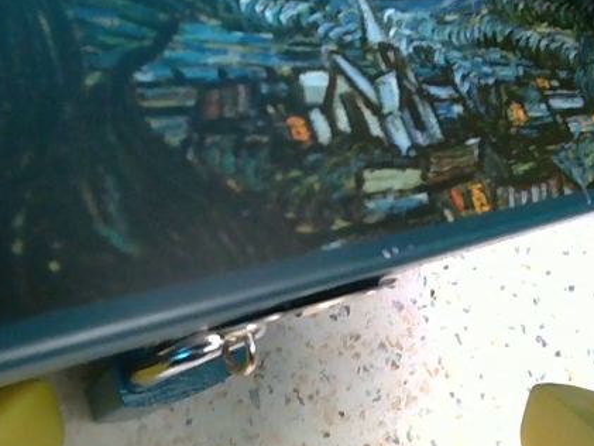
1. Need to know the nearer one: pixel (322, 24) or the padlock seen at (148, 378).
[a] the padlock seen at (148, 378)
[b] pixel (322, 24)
b
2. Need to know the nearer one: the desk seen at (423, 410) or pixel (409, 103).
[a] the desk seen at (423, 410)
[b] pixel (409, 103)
b
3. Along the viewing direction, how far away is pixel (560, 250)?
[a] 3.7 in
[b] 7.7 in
b
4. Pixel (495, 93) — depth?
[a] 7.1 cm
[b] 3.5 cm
a
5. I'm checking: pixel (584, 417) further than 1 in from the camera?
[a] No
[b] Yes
b
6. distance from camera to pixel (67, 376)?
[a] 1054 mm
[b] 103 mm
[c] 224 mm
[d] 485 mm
b
